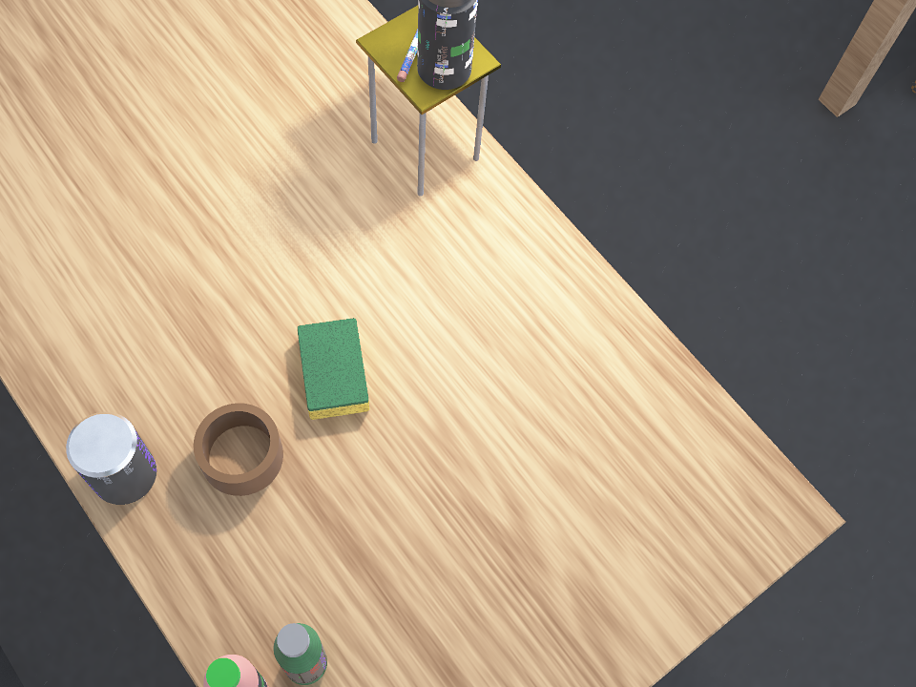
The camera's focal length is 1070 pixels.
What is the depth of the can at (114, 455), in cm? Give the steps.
Actual size ≈ 7.2 cm
Edges: (84, 481), (139, 436)
Size in the image = √((139 − 84)² + (481 − 436)²) = 71 px
Distance from the camera = focal length × actual size / size in the image = 1070 × 7.2 / 71 = 108.5 cm
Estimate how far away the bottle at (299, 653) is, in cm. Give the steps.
Actual size ≈ 4.4 cm
Edges: (279, 664), (320, 643)
Size in the image = √((320 − 279)² + (664 − 643)²) = 46 px
Distance from the camera = focal length × actual size / size in the image = 1070 × 4.4 / 46 = 102.3 cm
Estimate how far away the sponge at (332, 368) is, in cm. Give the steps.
Actual size ≈ 11.7 cm
Edges: (325, 321), (340, 415)
Size in the image = √((340 − 325)² + (415 − 321)²) = 95 px
Distance from the camera = focal length × actual size / size in the image = 1070 × 11.7 / 95 = 131.8 cm
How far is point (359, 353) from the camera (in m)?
1.274
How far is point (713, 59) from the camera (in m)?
2.587
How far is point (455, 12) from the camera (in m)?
1.121
